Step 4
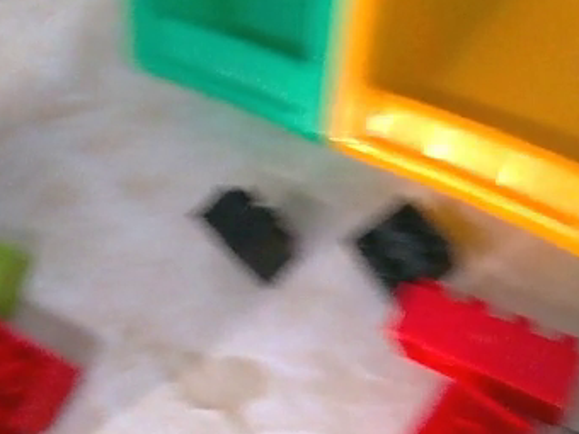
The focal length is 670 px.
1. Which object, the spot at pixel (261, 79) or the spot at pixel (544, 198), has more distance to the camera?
spot at pixel (261, 79)
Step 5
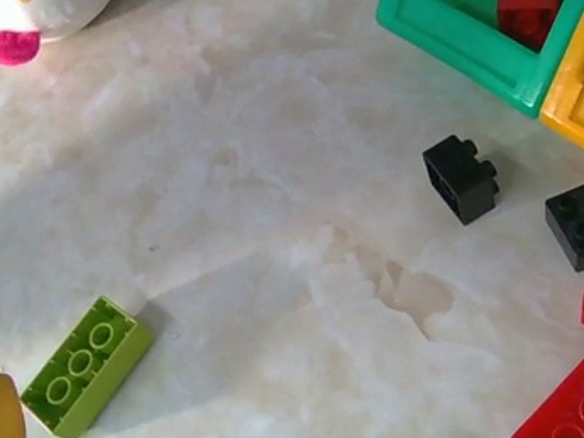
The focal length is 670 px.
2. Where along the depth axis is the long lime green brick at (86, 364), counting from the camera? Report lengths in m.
0.356
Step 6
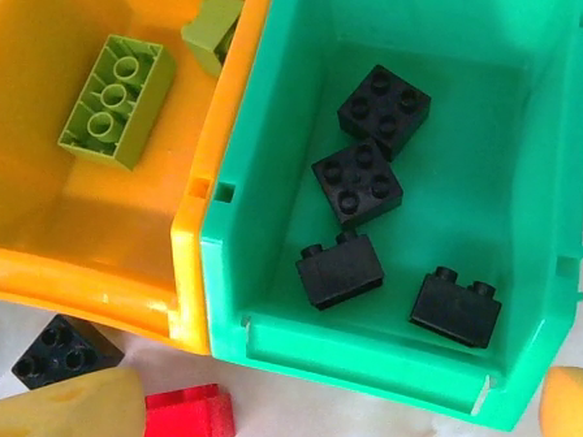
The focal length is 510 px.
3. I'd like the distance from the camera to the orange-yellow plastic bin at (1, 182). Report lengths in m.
0.237
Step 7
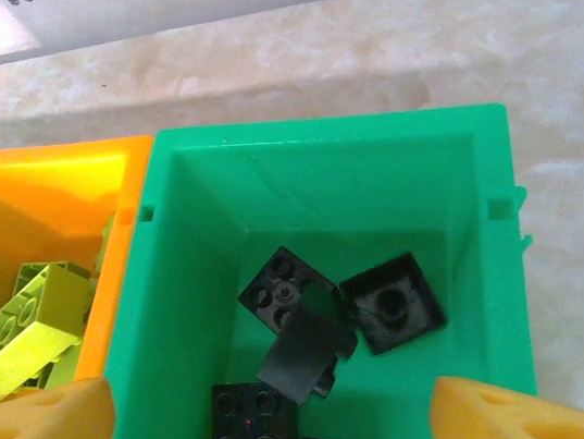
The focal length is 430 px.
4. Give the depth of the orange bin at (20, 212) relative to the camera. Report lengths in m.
0.217
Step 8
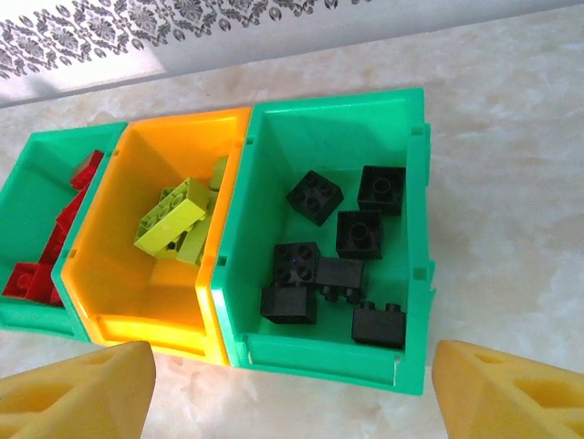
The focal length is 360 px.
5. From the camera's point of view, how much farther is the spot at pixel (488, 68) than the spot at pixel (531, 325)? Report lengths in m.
0.090
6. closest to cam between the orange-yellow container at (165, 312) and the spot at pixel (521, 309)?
spot at pixel (521, 309)
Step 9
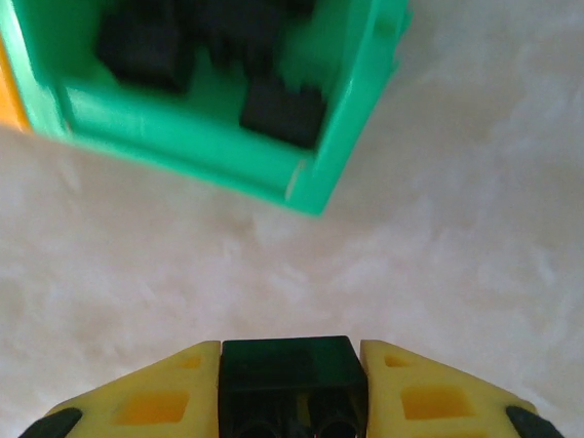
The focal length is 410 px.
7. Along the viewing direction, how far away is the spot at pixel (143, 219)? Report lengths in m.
0.190
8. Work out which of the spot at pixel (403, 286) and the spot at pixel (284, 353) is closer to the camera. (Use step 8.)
spot at pixel (284, 353)
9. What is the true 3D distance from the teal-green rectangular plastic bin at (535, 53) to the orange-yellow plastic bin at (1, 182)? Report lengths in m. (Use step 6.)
0.249
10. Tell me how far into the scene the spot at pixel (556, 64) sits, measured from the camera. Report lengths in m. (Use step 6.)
0.184
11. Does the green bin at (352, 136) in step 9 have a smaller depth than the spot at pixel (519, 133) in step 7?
Yes.
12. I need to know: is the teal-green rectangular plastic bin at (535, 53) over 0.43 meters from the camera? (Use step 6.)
No.
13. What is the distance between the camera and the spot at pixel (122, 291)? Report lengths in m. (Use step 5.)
0.386
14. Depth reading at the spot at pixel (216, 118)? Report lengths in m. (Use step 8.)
0.276
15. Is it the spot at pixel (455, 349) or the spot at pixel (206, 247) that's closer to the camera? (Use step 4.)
spot at pixel (455, 349)
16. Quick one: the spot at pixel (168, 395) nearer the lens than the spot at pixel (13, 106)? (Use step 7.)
Yes.
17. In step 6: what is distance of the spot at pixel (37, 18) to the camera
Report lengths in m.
0.234
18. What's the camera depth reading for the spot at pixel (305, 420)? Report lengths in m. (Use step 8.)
0.239
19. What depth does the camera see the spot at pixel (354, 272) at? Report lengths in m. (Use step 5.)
0.344
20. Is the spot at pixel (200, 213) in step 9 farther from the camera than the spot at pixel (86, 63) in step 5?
No.
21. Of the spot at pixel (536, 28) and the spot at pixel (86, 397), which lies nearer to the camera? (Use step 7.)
spot at pixel (86, 397)
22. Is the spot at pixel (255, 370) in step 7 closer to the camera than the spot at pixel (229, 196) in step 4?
Yes.
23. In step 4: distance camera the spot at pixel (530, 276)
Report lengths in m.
0.249
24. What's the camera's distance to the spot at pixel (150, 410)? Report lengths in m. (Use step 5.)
0.346
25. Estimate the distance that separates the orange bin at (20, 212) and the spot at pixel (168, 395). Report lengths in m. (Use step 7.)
0.140
